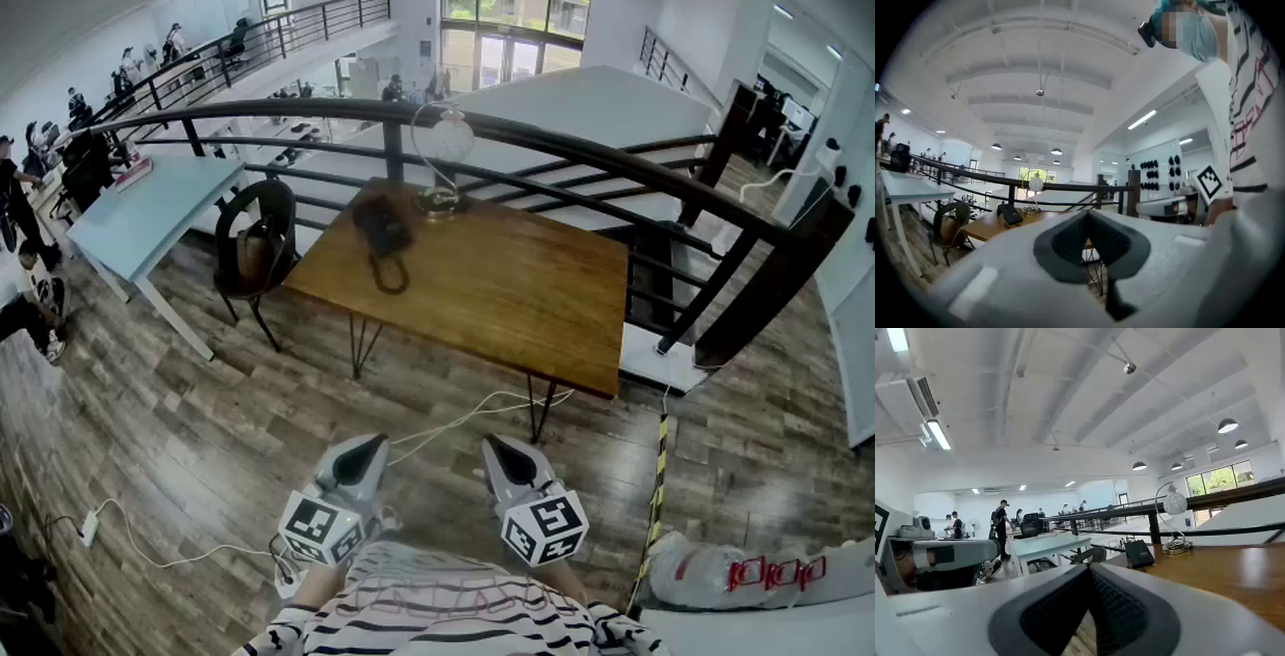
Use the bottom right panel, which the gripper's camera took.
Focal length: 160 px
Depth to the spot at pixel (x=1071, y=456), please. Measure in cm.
The spot at pixel (x=1071, y=456) sits about 560.3 cm away.
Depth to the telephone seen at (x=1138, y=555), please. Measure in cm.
The telephone seen at (x=1138, y=555) sits about 81.1 cm away.
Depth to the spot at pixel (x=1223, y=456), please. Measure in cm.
The spot at pixel (x=1223, y=456) sits about 472.1 cm away.
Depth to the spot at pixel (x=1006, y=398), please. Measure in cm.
The spot at pixel (x=1006, y=398) sits about 286.8 cm away.
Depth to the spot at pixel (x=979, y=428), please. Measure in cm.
The spot at pixel (x=979, y=428) sits about 382.5 cm away.
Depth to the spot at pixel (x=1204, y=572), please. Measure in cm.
The spot at pixel (x=1204, y=572) sits about 50.3 cm away.
